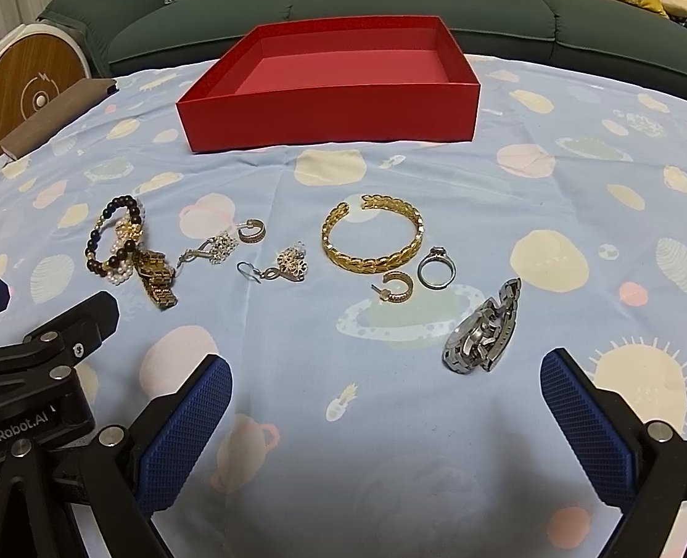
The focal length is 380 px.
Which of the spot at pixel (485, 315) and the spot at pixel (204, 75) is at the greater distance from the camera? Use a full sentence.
Of the spot at pixel (485, 315) and the spot at pixel (204, 75), the one farther from the camera is the spot at pixel (204, 75).

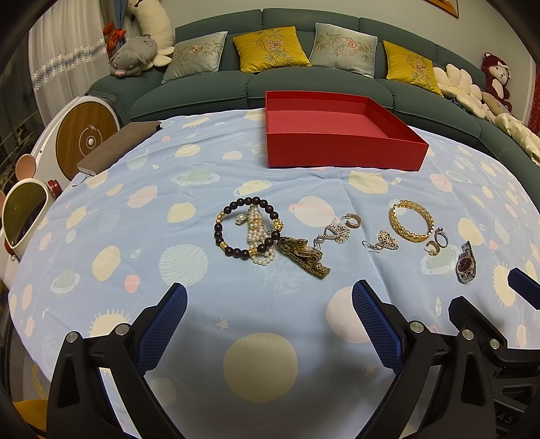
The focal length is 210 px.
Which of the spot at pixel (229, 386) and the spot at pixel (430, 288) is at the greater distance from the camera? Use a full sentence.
Of the spot at pixel (229, 386) and the spot at pixel (430, 288), the one farther from the camera is the spot at pixel (430, 288).

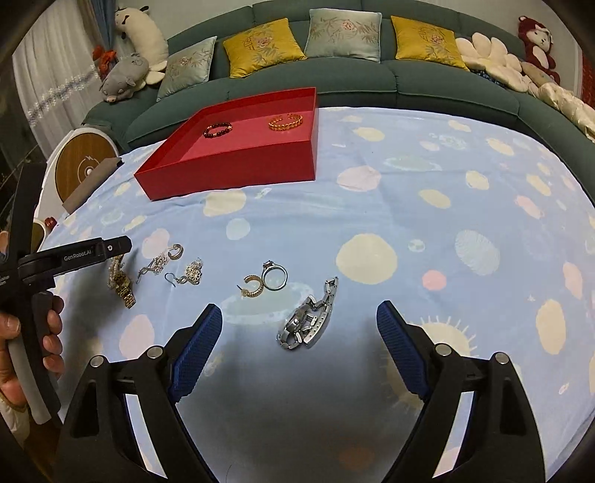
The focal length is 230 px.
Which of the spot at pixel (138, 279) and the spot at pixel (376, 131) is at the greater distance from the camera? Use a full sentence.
Of the spot at pixel (138, 279) and the spot at pixel (376, 131), the one farther from the camera is the spot at pixel (376, 131).

